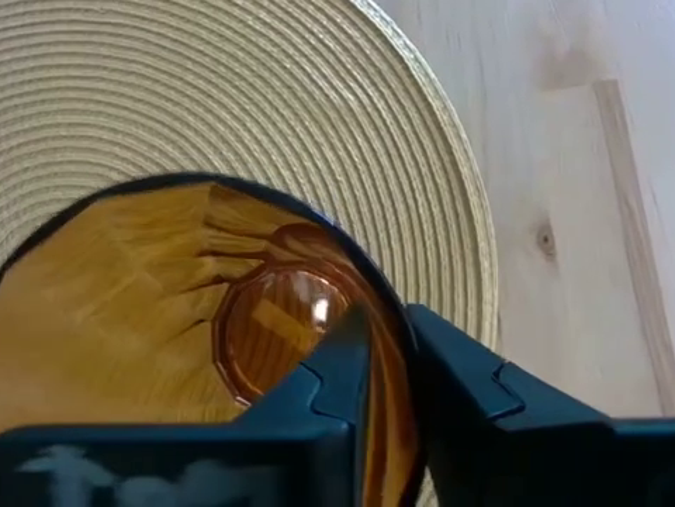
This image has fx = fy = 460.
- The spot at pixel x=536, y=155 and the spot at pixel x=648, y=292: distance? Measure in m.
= 0.078
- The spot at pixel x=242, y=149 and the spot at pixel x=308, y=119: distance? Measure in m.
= 0.032
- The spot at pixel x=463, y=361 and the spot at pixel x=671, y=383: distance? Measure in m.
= 0.177
